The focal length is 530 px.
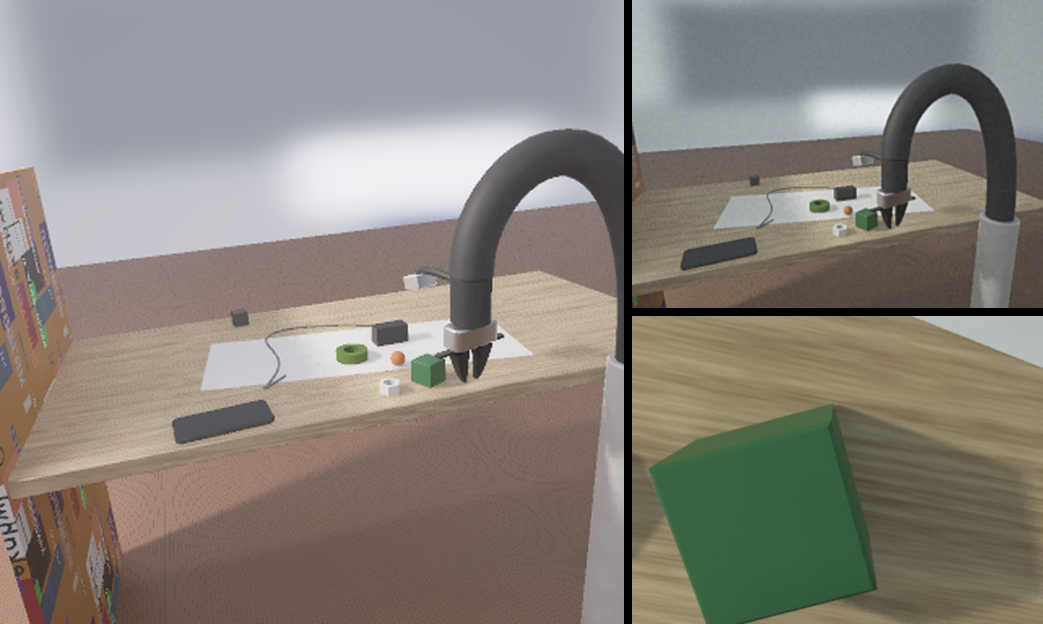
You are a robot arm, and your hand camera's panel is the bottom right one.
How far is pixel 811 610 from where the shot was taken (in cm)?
16.6

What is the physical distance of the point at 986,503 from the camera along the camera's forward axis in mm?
158

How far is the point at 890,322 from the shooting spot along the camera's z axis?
147 mm

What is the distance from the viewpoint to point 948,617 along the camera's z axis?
0.166 m

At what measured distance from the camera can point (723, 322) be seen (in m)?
0.148

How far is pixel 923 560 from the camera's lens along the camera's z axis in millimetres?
162
